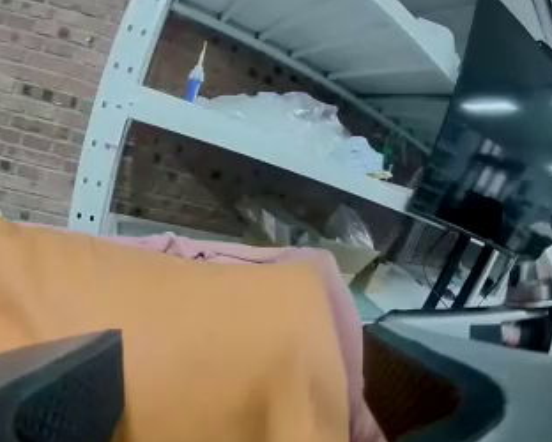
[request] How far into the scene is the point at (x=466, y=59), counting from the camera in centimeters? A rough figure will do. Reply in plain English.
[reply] Roughly 58 cm from the viewpoint.
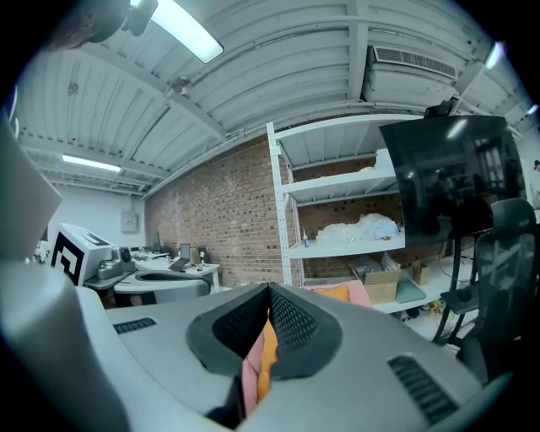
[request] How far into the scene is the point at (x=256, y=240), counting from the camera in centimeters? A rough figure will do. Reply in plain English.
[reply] Roughly 159 cm from the viewpoint.
